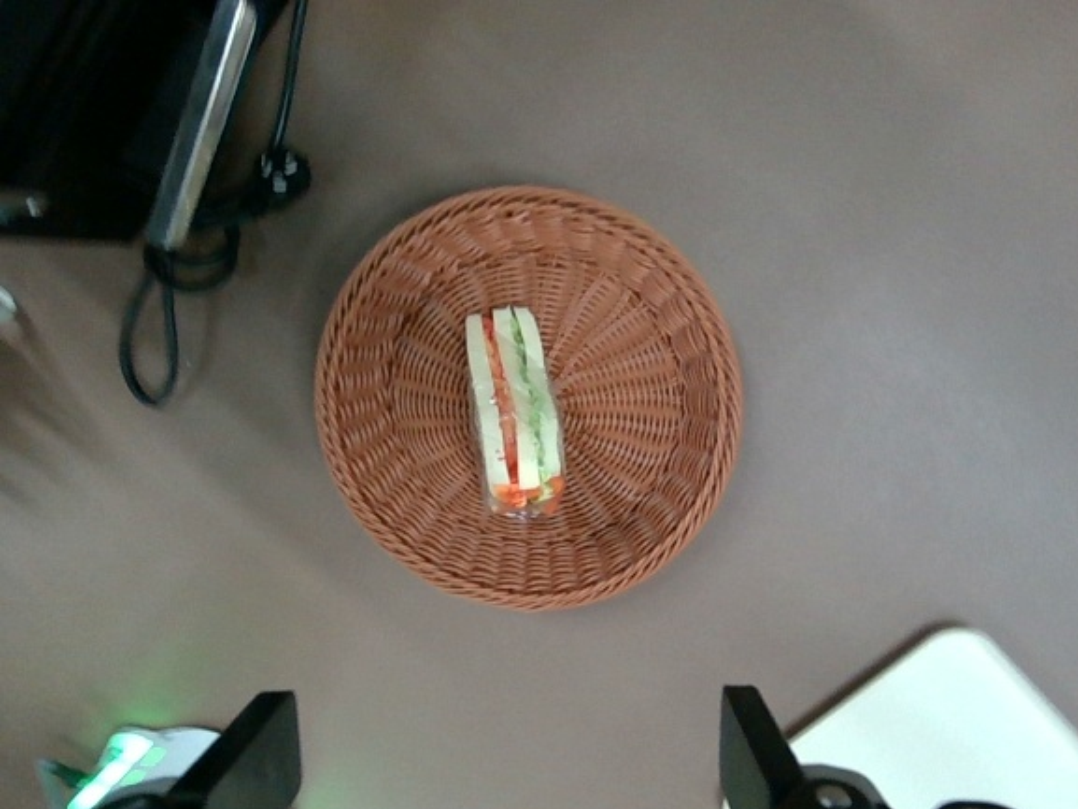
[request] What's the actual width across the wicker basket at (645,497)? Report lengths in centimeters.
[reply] 29.0
